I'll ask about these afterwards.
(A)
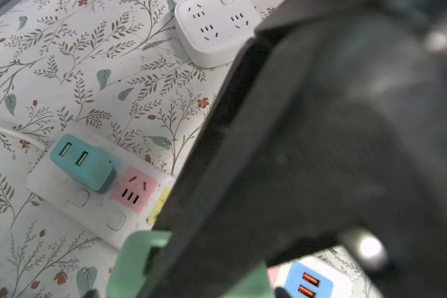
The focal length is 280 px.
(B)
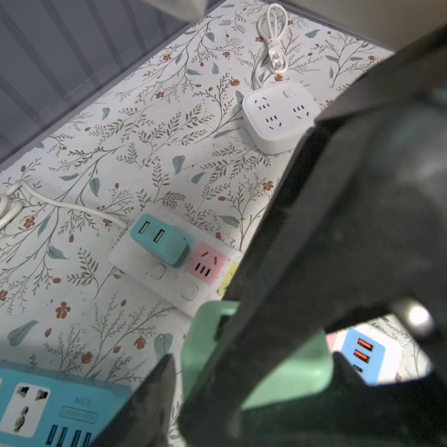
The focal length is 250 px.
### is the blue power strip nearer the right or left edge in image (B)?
Right

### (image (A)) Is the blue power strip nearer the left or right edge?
Right

